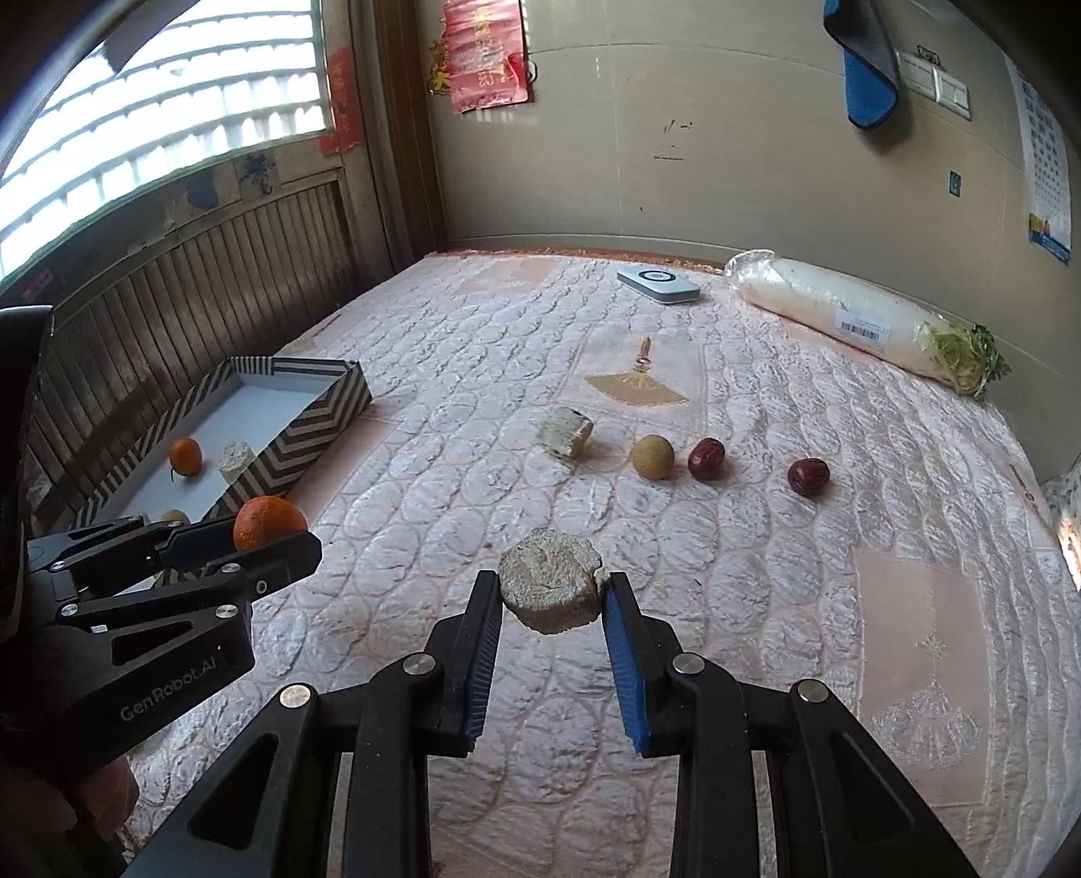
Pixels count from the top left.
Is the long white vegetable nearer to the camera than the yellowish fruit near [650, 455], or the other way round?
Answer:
the yellowish fruit
